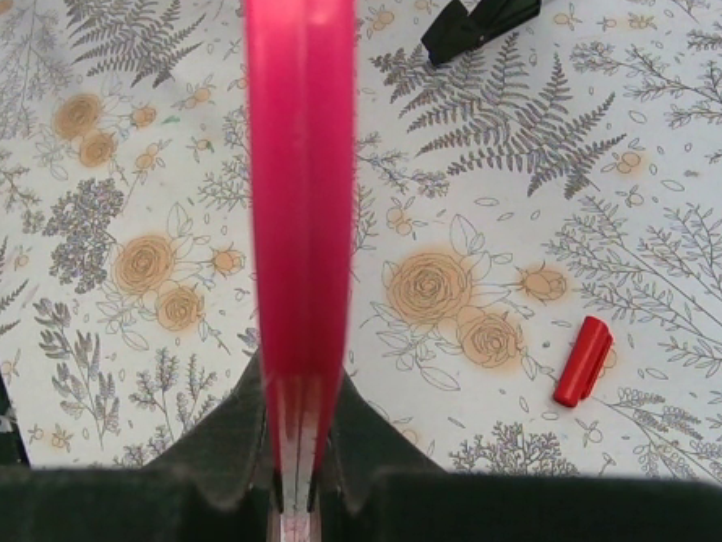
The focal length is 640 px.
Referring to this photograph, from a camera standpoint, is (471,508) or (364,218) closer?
(471,508)

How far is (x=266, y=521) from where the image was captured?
0.062 metres

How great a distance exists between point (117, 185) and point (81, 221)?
0.107 feet

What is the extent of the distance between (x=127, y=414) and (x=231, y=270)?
9.8cm

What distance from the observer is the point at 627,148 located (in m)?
0.345

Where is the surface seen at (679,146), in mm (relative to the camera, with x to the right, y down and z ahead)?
(162, -63, 340)

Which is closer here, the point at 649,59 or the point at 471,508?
the point at 471,508

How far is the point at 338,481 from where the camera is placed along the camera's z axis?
0.241 ft

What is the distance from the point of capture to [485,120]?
0.370m

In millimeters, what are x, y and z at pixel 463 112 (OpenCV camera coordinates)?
(58, -91, 376)

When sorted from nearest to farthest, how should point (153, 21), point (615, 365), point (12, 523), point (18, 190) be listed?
point (12, 523), point (615, 365), point (18, 190), point (153, 21)

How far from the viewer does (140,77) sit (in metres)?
0.446

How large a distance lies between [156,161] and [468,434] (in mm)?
259

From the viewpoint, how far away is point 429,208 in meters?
0.353

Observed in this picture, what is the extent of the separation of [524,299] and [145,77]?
12.04 inches

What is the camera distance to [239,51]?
436 mm

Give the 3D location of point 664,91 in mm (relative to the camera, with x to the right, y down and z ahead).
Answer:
(162, -96, 355)

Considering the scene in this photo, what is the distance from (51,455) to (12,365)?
66 millimetres

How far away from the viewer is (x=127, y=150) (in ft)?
1.372

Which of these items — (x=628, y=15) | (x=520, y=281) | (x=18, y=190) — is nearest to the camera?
(x=520, y=281)

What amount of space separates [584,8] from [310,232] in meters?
0.392

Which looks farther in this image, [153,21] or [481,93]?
[153,21]

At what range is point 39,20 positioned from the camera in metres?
0.500
